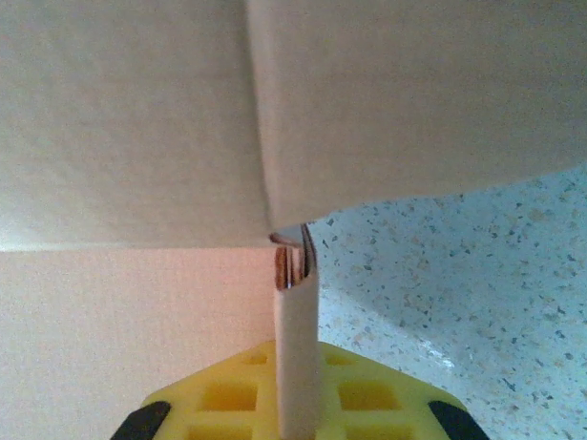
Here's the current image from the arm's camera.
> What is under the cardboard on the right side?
A speckled surface.
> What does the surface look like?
It is a pale, speckled surface resembling terrazzo.
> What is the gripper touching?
It appears to have a thin cardboard wall between its yellow fingers.
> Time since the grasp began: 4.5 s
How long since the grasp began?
4.5 seconds.
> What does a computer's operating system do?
It manages the hardware and lets other programs run.
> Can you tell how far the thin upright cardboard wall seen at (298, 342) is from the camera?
5.4 centimeters
